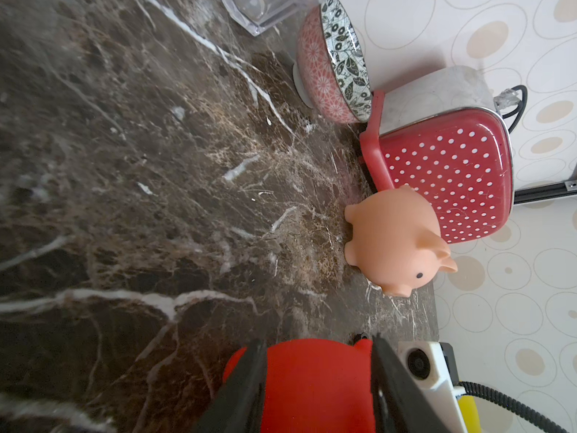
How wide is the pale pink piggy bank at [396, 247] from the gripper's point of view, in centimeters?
10.9 centimeters.
